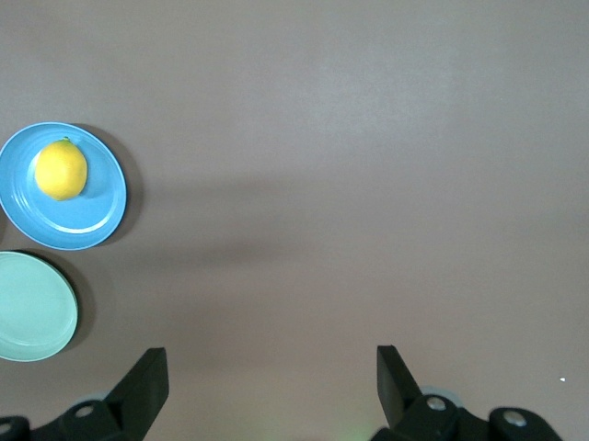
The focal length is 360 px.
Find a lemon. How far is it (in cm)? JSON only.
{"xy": [62, 167], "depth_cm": 49.5}
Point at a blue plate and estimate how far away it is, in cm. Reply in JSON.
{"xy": [78, 222], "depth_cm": 56.7}
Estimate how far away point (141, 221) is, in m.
0.58
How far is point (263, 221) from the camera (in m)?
0.58
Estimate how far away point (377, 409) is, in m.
0.65
